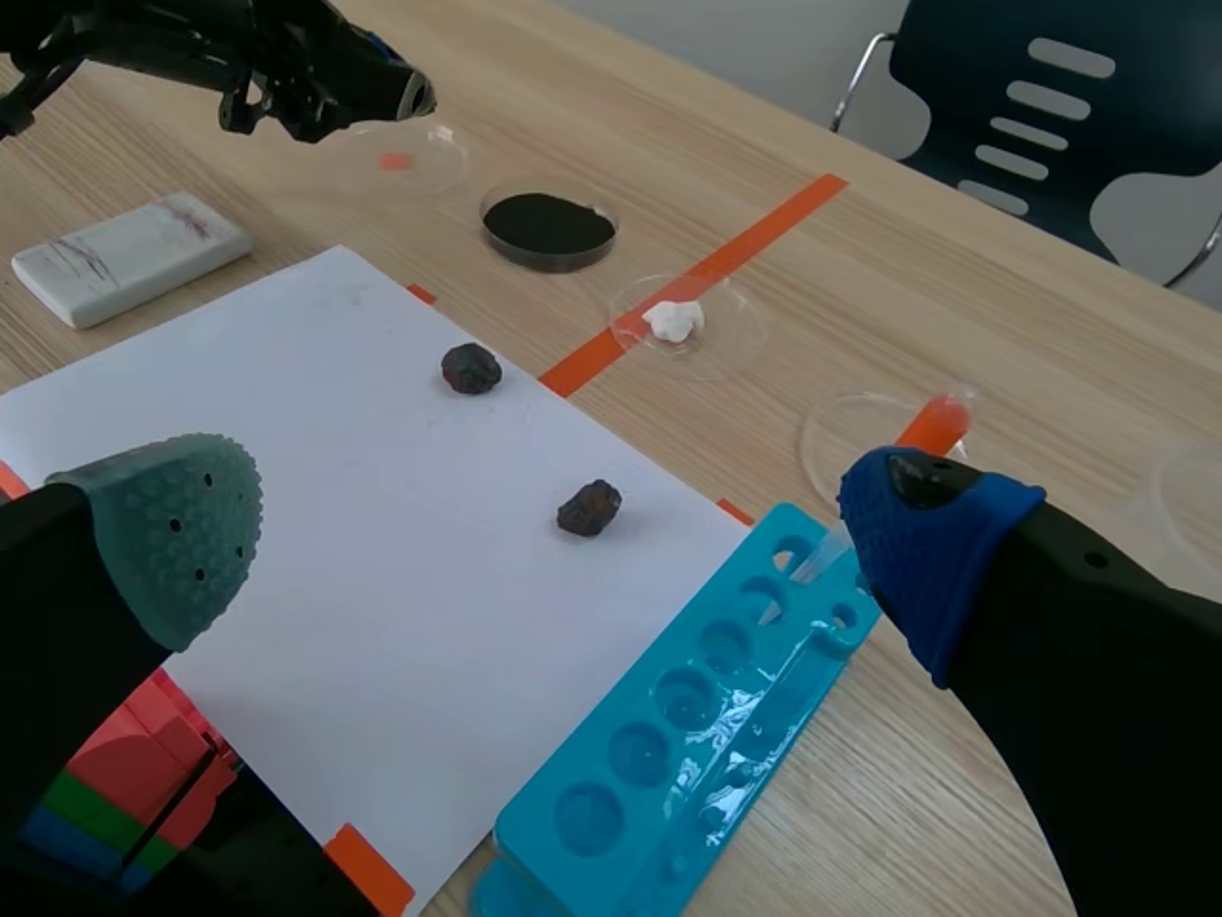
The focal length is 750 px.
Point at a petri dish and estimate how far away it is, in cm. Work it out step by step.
Pixel: (722, 344)
Endpoints: (610, 327), (768, 327)
Apparent size = 768 - 610 = 158 px
True size ~ 9.7 cm
Depth = focal length * true size / apparent size = 750 * 9.7 / 158 = 46.0 cm
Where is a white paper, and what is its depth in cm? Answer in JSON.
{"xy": [417, 639], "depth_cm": 30.4}
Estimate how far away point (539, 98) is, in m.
0.600
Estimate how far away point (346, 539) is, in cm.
32.9
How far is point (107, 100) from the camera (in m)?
0.529
